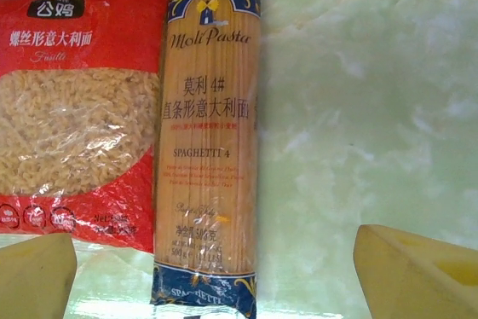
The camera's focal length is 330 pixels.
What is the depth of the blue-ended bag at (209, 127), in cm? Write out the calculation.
True size ≈ 7.5 cm
Endpoints: (160, 126), (256, 128)
Size in the image = sqrt((256 - 160)^2 + (128 - 126)^2) = 96 px
Distance from the camera = focal length * true size / size in the image = 330 * 7.5 / 96 = 25.8 cm
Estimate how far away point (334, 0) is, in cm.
27.3
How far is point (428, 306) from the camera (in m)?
0.06
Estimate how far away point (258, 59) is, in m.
0.26
